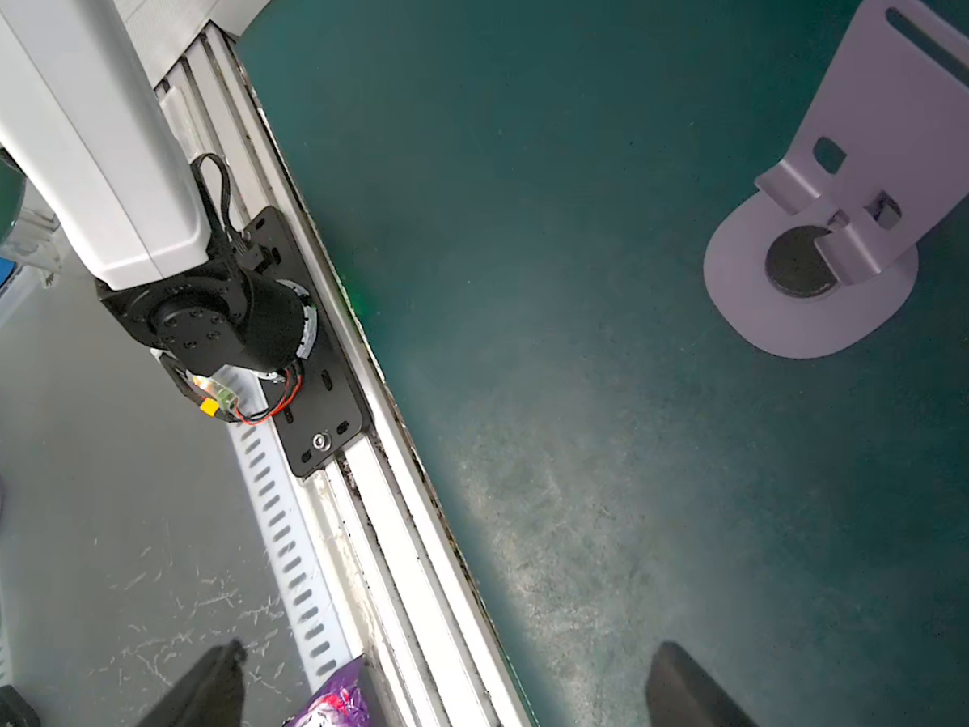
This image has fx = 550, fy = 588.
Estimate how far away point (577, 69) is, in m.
0.342
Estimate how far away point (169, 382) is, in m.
0.471
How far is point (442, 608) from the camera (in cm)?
32.7
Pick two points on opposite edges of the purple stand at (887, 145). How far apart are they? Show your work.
Physical span ≈ 14.4 cm
Edge pixels: (745, 339), (966, 38)
Apparent span = √((966 - 745)² + (339 - 38)²) = 373 px
